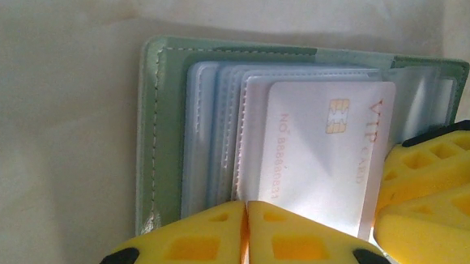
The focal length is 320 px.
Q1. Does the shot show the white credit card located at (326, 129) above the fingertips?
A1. yes

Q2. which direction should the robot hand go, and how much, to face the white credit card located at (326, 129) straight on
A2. right by 2.5 centimeters, up by 2.1 centimeters

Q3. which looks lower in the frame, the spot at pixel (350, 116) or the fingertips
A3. the fingertips

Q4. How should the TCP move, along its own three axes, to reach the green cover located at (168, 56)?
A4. left by 1.9 centimeters, up by 4.7 centimeters, forward by 0.8 centimeters

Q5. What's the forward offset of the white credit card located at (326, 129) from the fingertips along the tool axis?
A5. 1.6 centimeters

